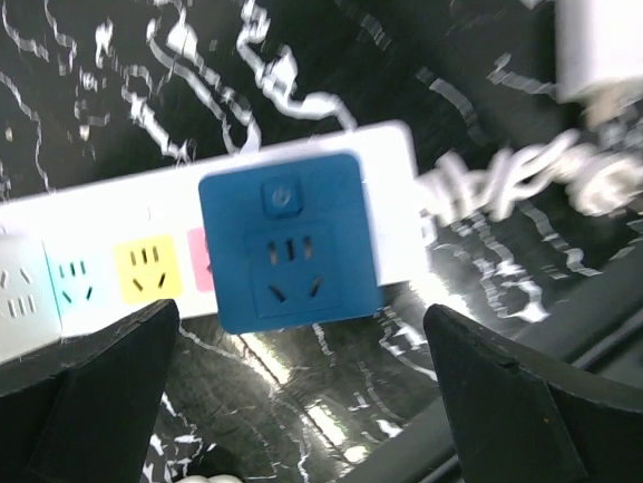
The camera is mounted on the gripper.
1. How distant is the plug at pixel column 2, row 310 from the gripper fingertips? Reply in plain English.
Distance from the claw tips to the plug at pixel column 2, row 310 is estimated at 14.8cm.
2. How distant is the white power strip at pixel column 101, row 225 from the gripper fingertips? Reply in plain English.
Distance from the claw tips to the white power strip at pixel column 101, row 225 is estimated at 13.8cm.
